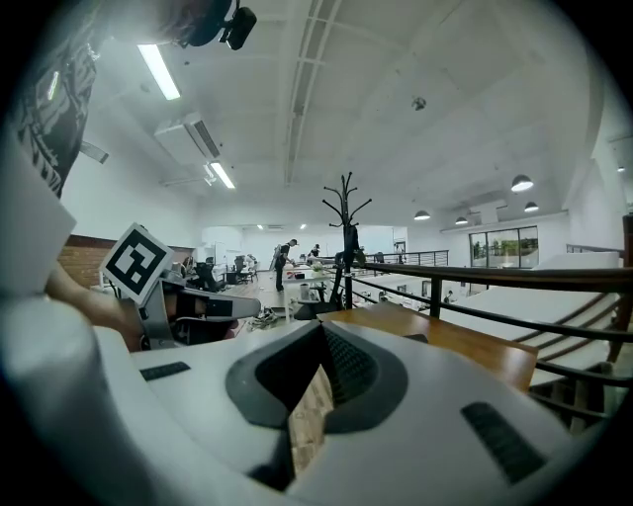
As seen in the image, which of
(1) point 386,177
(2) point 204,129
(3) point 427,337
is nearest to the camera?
(3) point 427,337

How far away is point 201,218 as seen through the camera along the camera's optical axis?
436.2cm

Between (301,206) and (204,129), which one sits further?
(301,206)

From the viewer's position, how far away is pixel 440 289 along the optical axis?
79.4 cm

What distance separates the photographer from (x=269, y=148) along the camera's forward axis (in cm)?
300.6

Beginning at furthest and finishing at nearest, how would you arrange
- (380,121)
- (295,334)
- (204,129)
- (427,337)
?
(380,121), (204,129), (427,337), (295,334)

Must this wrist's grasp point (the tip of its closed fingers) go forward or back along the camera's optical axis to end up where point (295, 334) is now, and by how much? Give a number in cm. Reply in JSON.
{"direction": "back", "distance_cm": 2.1}

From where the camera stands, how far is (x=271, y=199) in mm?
4763

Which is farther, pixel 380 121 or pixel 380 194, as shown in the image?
pixel 380 194

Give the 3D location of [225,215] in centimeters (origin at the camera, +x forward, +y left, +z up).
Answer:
(455.4, 323.4, 112.3)

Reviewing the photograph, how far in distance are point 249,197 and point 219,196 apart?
112.8cm

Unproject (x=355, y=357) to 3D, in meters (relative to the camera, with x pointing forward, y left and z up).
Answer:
(0.071, -0.020, -0.060)

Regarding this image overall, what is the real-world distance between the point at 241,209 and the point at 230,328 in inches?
209.54

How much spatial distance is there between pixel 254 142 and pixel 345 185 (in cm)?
292.4

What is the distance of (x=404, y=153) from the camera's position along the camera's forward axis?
3169 millimetres

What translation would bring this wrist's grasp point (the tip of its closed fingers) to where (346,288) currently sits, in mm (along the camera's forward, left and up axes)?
(1030, -219, -256)

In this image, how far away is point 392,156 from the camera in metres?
3.369

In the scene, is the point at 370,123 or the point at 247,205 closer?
the point at 370,123

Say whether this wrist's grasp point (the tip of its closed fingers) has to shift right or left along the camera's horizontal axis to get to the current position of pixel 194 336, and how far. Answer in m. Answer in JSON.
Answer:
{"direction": "left", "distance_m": 0.150}

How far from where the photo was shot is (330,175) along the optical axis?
4469mm

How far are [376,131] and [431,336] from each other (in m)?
3.670

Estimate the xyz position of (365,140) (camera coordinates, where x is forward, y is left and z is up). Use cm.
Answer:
(293.4, -105.9, 249.8)

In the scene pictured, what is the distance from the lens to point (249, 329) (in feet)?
7.035

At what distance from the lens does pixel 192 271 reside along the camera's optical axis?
3.181 m

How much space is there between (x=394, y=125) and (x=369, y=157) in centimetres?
119.3

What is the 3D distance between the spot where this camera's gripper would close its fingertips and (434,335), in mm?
772

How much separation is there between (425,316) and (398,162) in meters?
4.268
